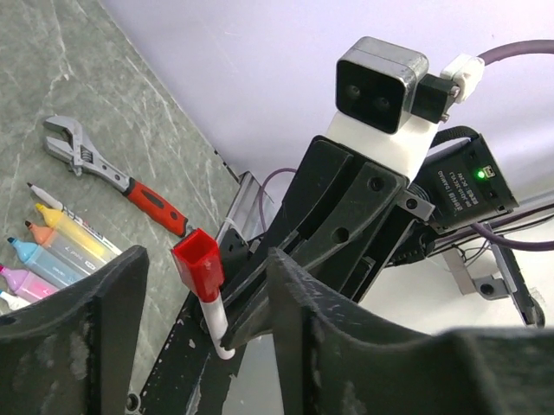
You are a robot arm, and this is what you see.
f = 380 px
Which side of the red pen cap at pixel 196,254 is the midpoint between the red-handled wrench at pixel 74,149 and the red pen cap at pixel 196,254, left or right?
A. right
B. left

B

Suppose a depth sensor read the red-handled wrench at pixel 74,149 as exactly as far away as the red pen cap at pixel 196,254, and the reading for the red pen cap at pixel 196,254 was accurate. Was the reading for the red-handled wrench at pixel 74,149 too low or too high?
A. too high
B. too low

B

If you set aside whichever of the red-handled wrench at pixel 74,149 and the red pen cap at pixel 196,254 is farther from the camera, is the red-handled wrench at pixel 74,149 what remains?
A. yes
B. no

B

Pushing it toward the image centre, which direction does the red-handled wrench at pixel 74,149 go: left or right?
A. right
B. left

A

